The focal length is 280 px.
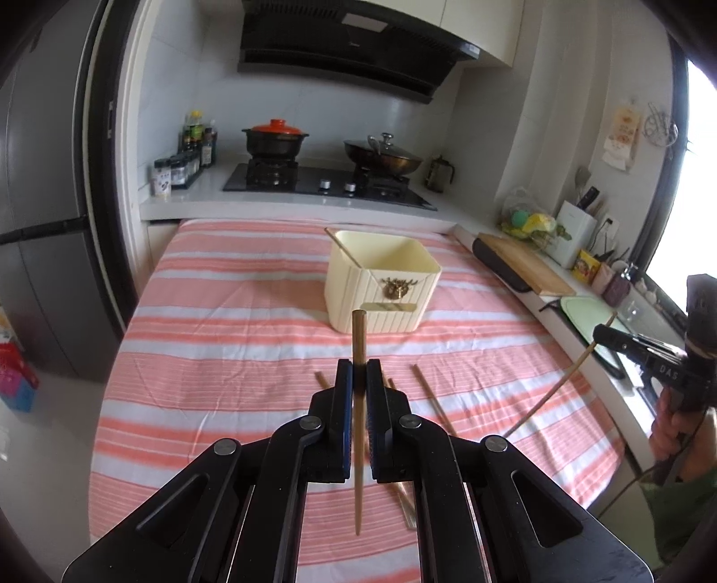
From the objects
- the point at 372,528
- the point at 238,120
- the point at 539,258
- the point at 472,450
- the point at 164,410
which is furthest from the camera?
the point at 238,120

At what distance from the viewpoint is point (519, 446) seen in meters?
0.319

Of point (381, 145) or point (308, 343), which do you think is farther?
point (381, 145)

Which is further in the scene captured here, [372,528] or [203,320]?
[203,320]

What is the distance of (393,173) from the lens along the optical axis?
3.158 feet

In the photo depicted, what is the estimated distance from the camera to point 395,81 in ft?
3.130

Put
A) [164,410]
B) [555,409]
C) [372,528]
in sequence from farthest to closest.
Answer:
1. [555,409]
2. [164,410]
3. [372,528]

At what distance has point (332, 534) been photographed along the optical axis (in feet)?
0.663

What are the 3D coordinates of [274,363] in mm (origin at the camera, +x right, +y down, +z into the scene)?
(-115, 93, 369)

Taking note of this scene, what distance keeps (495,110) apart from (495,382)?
3.718ft

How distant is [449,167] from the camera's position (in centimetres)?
121.5

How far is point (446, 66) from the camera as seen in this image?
0.845 metres

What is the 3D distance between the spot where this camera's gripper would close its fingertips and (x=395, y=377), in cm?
28.3

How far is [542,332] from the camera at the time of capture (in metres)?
0.575

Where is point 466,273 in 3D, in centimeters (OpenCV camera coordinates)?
(30.7, -6.5, 72.3)

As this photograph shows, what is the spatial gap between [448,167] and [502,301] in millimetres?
869

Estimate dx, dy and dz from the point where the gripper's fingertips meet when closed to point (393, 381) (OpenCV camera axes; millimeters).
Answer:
(53, 86, 249)

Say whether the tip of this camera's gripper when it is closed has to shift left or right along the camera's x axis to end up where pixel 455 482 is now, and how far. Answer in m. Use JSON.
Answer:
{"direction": "right", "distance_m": 0.022}

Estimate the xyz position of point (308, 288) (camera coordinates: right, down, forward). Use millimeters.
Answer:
(-90, -17, 521)

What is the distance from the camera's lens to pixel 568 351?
0.498m

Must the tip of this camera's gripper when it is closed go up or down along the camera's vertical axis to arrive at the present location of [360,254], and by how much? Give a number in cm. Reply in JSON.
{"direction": "up", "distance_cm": 11.2}

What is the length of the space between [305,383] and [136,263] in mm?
668

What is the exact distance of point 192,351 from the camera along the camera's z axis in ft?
1.124

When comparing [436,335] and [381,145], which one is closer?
[436,335]

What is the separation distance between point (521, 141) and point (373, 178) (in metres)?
0.653

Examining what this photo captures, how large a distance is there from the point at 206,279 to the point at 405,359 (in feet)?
1.280

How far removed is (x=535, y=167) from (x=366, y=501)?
130.7 centimetres
